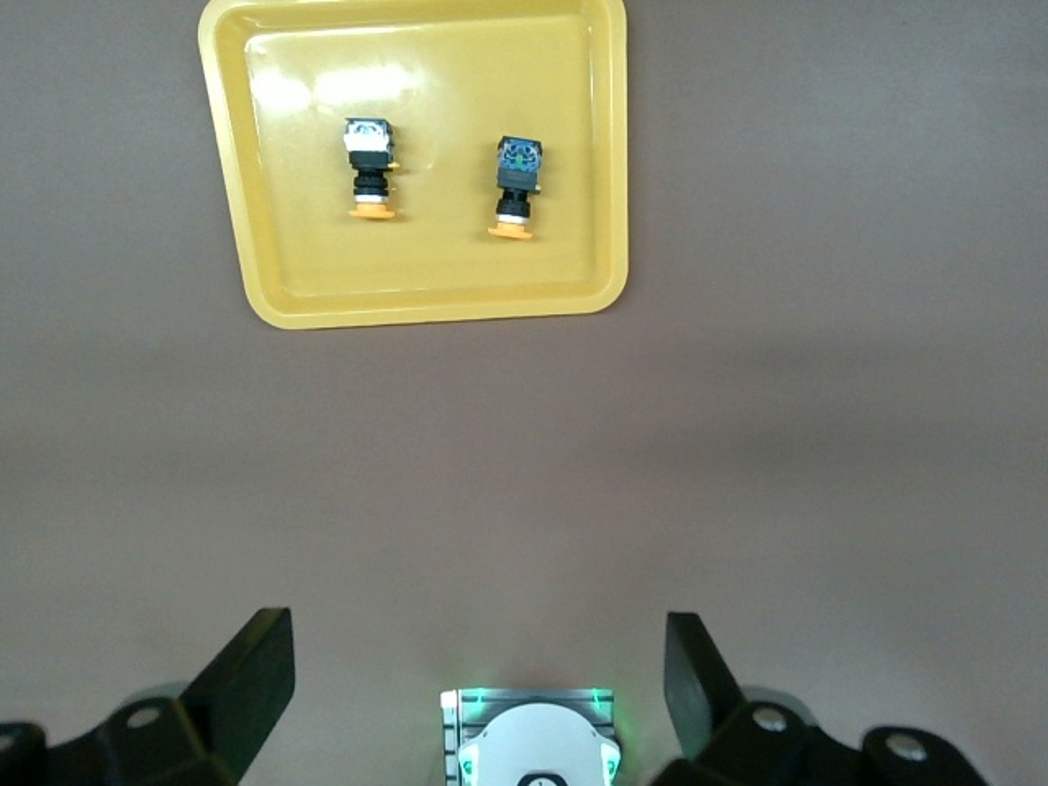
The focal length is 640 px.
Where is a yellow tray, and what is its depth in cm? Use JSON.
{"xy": [460, 72], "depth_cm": 52.6}
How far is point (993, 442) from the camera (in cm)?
62.6
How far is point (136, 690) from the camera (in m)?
0.707
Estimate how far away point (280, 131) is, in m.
0.538
